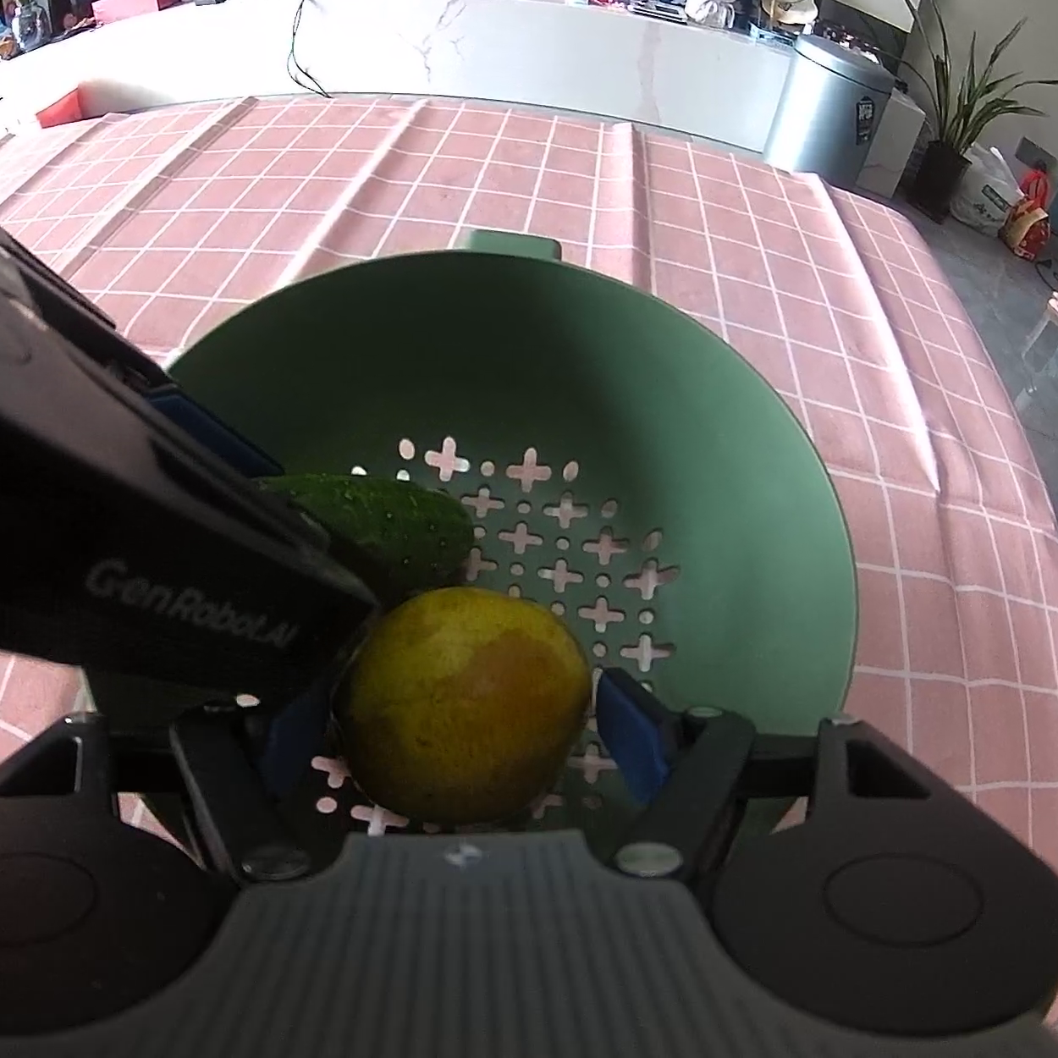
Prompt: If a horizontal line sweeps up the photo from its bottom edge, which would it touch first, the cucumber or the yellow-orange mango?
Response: the yellow-orange mango

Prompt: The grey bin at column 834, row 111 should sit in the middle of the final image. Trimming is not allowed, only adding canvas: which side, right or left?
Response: right

